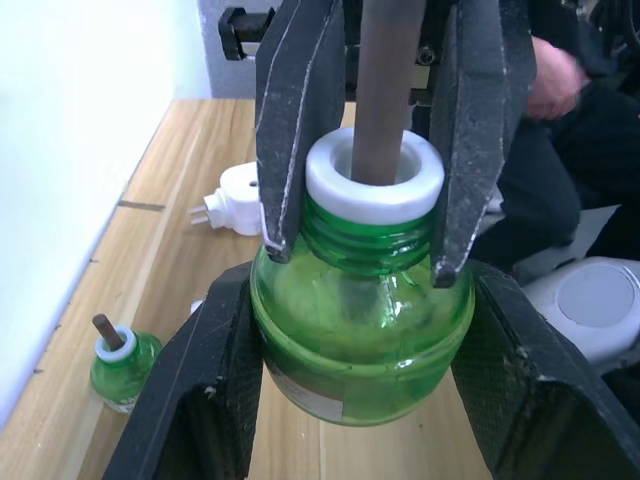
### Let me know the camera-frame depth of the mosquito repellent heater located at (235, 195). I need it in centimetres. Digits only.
32.9

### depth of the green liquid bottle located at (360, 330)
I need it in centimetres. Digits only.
6.3

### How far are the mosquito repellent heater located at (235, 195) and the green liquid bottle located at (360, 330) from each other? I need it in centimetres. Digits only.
28.2

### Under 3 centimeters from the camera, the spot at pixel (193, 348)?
No.

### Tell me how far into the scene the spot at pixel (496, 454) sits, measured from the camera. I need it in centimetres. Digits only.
6.6

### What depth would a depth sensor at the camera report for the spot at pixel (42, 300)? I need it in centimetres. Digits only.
27.5

